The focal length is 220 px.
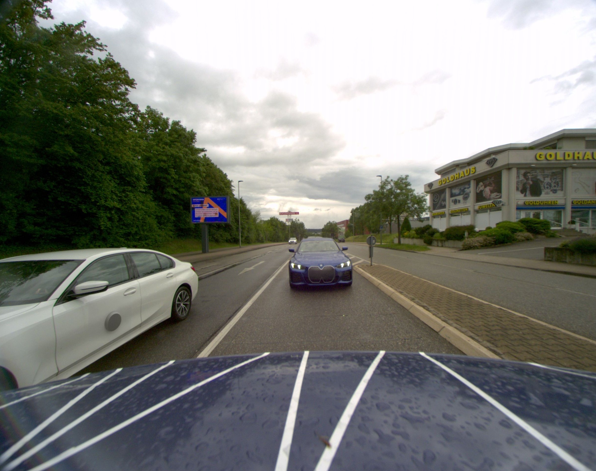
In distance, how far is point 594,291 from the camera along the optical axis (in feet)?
19.7

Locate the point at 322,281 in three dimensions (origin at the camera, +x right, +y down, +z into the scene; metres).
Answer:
(0.66, 1.23, 5.96)

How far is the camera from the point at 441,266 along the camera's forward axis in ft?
37.0

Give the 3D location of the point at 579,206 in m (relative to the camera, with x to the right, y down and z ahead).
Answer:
(32.05, -3.33, 24.18)

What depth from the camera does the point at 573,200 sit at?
2422 cm

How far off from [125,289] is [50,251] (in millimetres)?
17592

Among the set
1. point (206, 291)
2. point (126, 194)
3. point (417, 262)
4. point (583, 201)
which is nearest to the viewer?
point (206, 291)

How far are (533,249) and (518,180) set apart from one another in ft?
45.7

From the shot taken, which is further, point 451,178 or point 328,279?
point 451,178

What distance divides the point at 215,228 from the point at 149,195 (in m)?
14.1

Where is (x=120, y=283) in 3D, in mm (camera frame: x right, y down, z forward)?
(-2459, 671, 3224)

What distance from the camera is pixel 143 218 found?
68.2 ft

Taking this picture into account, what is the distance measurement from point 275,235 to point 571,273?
74.3m

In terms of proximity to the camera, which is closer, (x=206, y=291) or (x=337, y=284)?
(x=337, y=284)

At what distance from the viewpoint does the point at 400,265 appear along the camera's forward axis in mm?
11697

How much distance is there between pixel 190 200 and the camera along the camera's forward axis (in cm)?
2633

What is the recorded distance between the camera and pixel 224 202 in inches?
905

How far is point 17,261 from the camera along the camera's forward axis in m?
12.6

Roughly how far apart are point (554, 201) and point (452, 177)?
38.1 ft

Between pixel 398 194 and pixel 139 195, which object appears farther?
pixel 398 194

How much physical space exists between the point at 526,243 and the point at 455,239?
693cm

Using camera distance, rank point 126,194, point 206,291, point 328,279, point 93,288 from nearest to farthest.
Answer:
point 93,288
point 328,279
point 206,291
point 126,194

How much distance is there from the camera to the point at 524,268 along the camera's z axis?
10130mm
